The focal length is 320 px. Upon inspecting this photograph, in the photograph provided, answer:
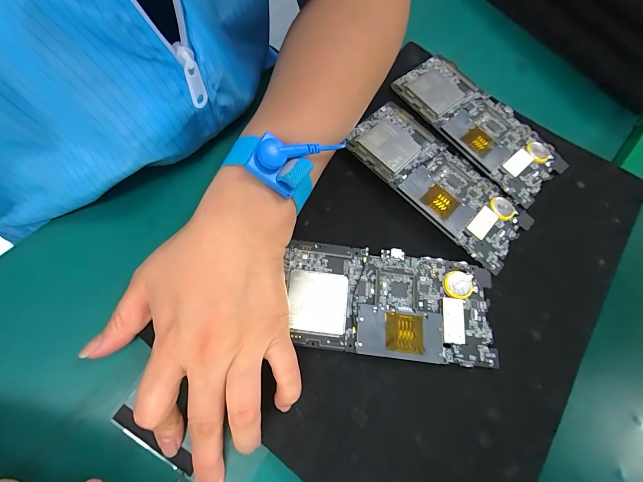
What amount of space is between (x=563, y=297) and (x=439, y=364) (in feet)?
0.36

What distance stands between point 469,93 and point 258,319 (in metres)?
0.27

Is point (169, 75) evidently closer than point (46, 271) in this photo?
Yes

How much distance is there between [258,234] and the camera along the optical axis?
182mm

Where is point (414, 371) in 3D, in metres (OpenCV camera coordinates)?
(0.060, 0.085, 0.210)

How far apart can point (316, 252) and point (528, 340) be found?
0.517ft

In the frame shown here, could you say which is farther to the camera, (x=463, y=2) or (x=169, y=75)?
(x=463, y=2)

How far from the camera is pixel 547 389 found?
21.4 cm

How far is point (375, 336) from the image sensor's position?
0.21 metres

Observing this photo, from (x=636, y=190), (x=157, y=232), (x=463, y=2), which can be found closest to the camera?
(x=157, y=232)

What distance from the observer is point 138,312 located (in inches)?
7.55

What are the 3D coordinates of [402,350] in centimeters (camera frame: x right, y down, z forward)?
(5.2, 7.2, 21.1)

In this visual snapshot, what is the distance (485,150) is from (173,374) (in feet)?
0.93

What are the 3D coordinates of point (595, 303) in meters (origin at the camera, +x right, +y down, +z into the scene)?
(0.194, 0.044, 0.236)

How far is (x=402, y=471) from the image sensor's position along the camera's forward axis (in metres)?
0.19

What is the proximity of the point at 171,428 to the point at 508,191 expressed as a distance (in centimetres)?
29.6

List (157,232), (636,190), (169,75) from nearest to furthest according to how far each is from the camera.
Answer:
1. (169,75)
2. (157,232)
3. (636,190)

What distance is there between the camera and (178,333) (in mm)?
170

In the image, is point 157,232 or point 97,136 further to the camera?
point 157,232

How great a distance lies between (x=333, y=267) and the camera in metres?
0.23

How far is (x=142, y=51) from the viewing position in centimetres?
15.3

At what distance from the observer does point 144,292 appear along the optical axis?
0.19 meters

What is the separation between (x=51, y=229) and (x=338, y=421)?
0.24m
